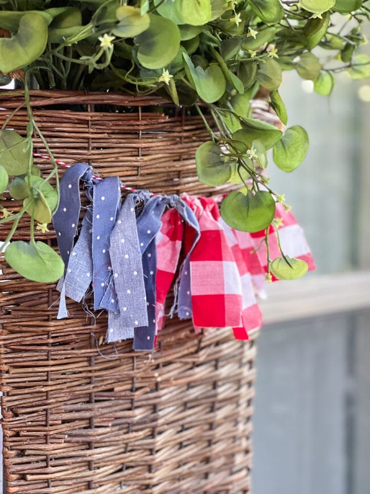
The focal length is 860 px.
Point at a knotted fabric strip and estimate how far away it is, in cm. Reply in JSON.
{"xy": [69, 220], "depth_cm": 71.1}
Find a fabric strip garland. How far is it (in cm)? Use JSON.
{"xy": [162, 258], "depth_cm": 76.9}
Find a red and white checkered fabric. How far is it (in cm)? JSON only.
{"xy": [213, 272], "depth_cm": 76.0}
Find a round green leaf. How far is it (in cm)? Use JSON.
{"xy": [35, 261], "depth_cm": 63.9}
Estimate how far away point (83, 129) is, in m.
0.712
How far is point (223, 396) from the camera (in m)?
0.863
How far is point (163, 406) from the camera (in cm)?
80.6
